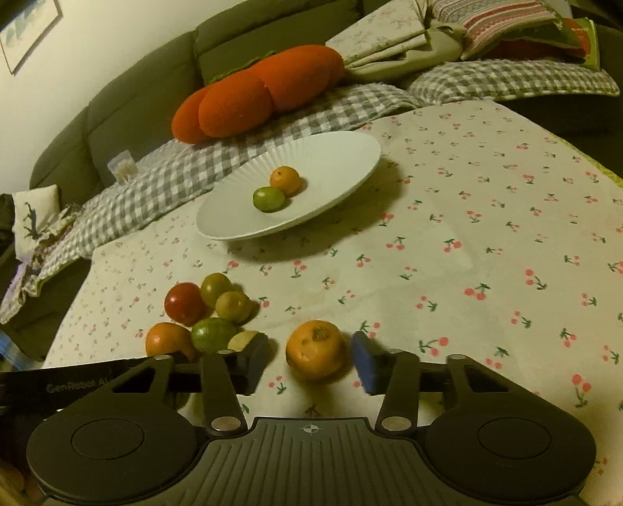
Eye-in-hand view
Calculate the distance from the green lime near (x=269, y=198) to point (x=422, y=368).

26.1 cm or so.

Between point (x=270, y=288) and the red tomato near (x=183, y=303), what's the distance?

My estimate is 7.5 cm.

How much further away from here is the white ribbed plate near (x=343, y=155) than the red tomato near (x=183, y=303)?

Around 8.8 cm, I think.

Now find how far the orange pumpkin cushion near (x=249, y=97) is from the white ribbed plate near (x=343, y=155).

Roughly 20.3 cm.

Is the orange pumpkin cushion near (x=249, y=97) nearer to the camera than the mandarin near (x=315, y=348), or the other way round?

That would be the mandarin.

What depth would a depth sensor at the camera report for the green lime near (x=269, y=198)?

About 30.8 cm from the camera.

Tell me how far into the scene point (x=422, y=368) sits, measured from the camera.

Estimated at 8.6 cm.

